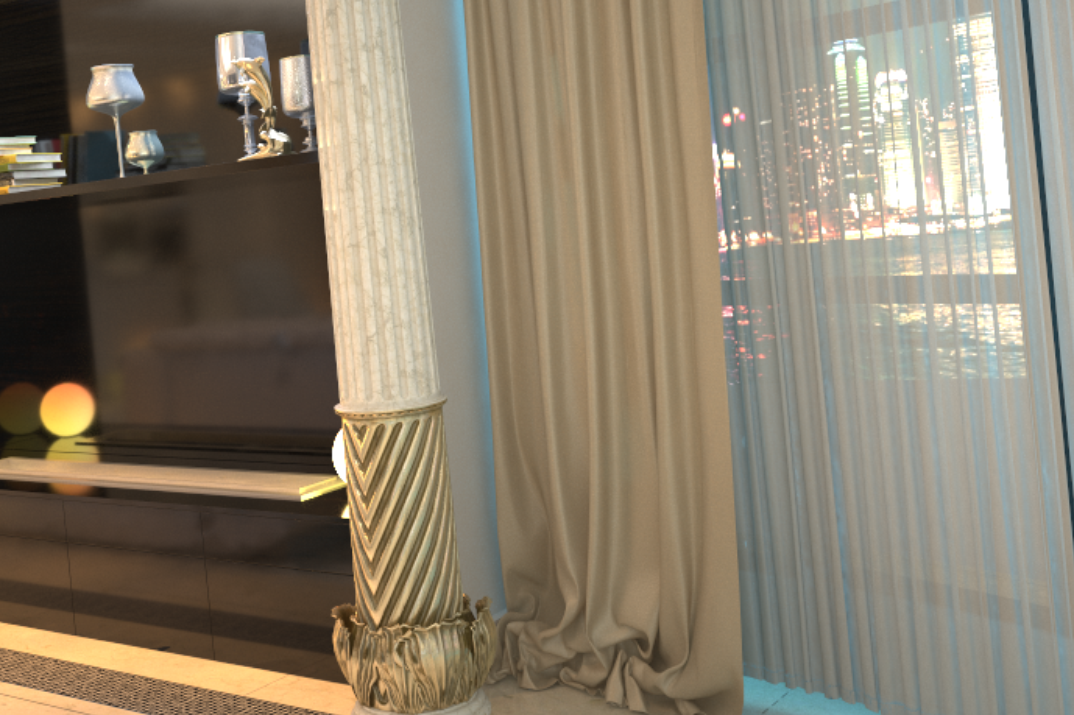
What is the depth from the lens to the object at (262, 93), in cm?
387.4
